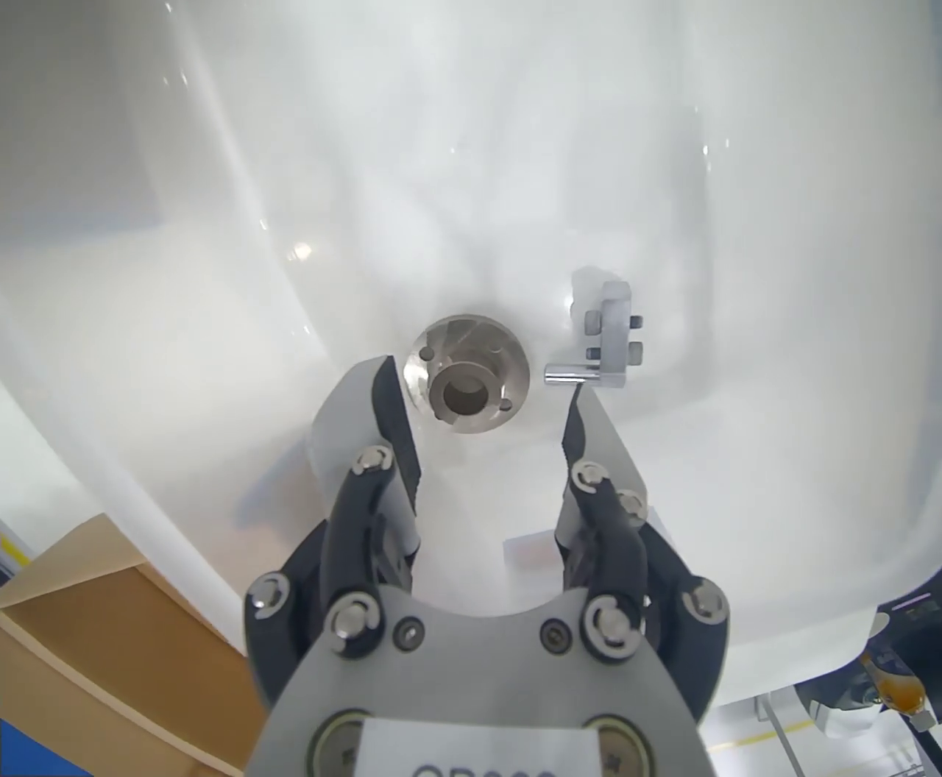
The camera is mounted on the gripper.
what's the real distance the round flange @ (466, 373) to the small metal bracket @ (613, 322)
Use centimetres. Round it. Leave out the unit. 6
I'm curious how wide the round flange @ (466, 373) is. Use centimetres. Round it. Leave out the unit. 5
Range to the round flange @ (466, 373) (centimetres)? Round it. Leave out the unit. 15
